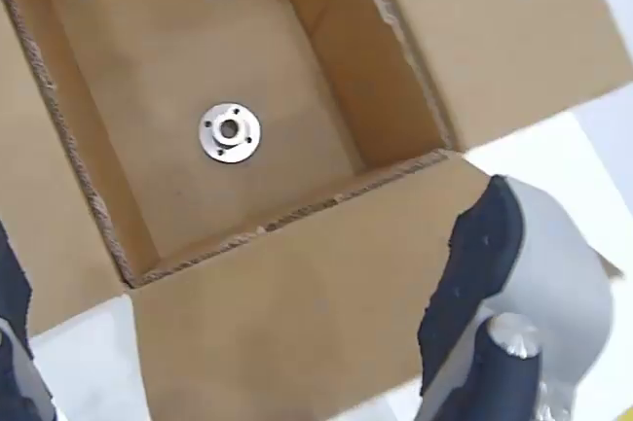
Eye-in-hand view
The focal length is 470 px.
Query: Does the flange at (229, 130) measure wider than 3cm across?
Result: yes
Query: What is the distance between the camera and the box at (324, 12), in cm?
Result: 40.4cm
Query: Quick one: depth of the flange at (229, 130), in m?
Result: 0.438m
